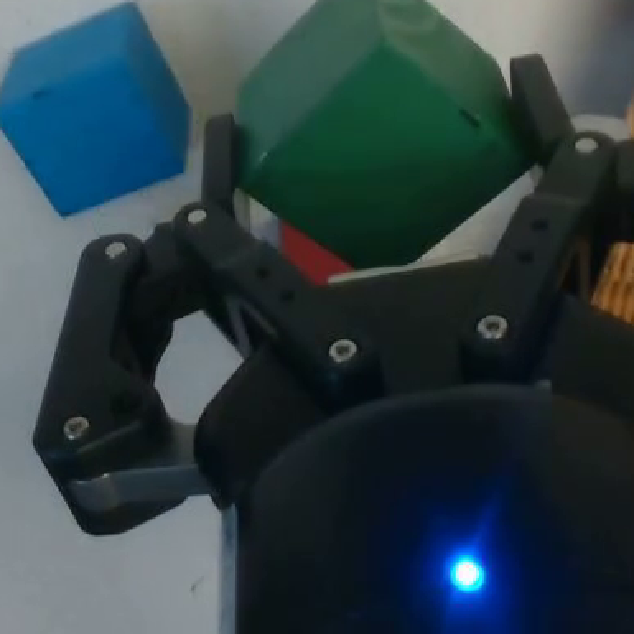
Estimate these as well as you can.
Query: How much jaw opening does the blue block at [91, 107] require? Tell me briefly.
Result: A gripper closing on the blue block at [91, 107] needs an opening of about 0.064m.
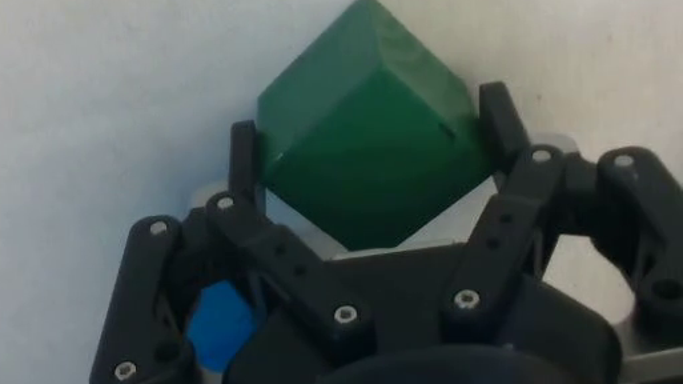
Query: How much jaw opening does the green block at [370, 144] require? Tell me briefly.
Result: A gripper closing on the green block at [370, 144] needs an opening of about 0.067m.
